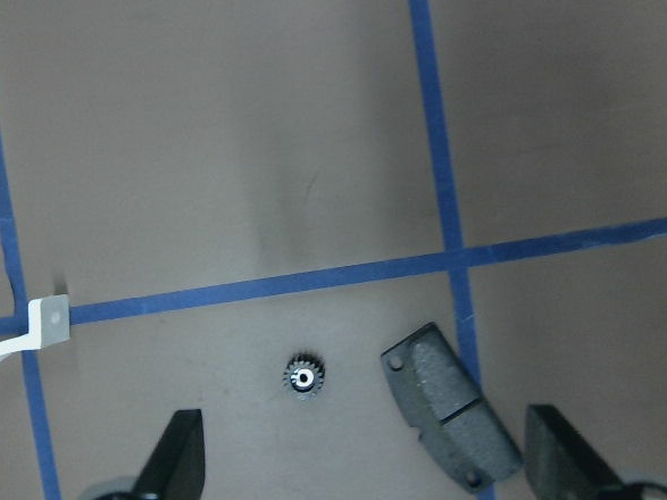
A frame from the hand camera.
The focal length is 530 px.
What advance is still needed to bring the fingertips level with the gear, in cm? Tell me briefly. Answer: The gear is 12.2 cm ahead.
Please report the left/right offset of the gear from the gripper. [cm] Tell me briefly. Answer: Just about 2.3 cm to the left.
